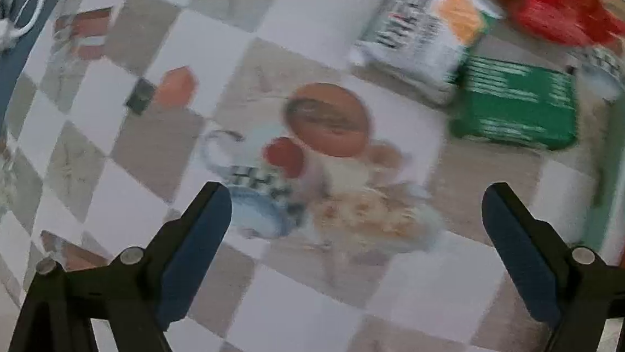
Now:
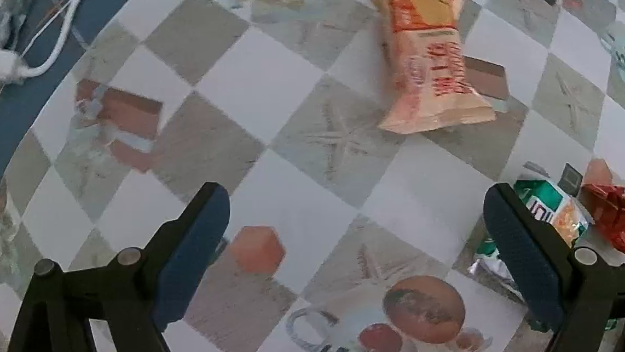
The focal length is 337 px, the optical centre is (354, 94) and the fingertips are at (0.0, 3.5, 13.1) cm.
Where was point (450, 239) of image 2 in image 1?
[341, 46]
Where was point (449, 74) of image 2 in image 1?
out of view
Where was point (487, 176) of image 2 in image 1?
out of view
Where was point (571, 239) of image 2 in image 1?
[476, 31]
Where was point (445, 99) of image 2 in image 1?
out of view
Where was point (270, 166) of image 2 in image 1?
[186, 20]
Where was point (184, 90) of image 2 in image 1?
out of view
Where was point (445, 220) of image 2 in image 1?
[334, 29]
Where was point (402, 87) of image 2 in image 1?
out of view
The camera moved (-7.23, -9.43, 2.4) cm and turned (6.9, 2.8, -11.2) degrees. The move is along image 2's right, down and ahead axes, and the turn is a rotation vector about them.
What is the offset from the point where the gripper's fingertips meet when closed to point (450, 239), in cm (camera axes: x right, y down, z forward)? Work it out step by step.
Same point in image 1: (341, 46)
Lens distortion: too large to triangulate
Depth by eye ≈ 18.4 cm
Right of the camera ≈ 5.8 cm
Down from the camera ≈ 8.8 cm
Offset = (right, down, depth) - fingertips = (5.8, 8.8, 18.4) - (0.0, 3.5, 13.1) = (5.8, 5.3, 5.3) cm
If I closed now, would that point be between the fingertips? no
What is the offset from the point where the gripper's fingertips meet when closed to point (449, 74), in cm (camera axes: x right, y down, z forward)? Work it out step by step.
Same point in image 1: out of view, so can't triangulate
Depth by eye ≈ 18.1 cm
Right of the camera ≈ 5.3 cm
Down from the camera ≈ -1.1 cm
Offset = (right, down, depth) - fingertips = (5.3, -1.1, 18.1) - (0.0, 3.5, 13.1) = (5.3, -4.6, 5.0) cm
If I closed now, would that point be between the fingertips? no
